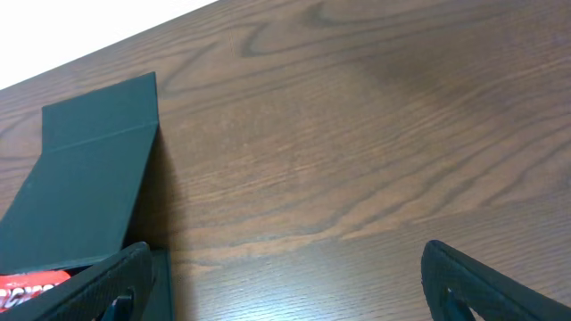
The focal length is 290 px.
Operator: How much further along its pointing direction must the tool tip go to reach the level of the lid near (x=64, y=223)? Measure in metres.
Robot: 0.192 m
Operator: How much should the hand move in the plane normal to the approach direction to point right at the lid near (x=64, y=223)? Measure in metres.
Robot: 0.249 m to the left / 0.131 m down
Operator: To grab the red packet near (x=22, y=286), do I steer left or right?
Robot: left
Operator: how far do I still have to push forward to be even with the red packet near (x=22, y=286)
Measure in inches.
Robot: 5.9 in
